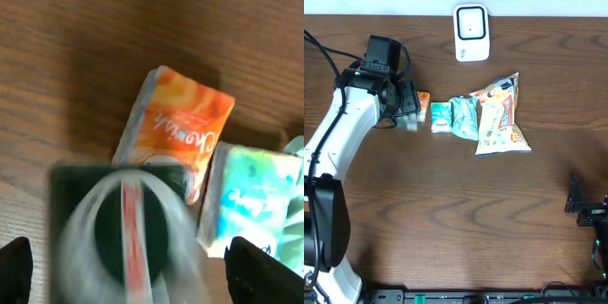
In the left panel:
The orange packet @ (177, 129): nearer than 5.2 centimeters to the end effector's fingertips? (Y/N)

N

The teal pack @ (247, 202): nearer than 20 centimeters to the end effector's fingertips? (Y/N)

Y

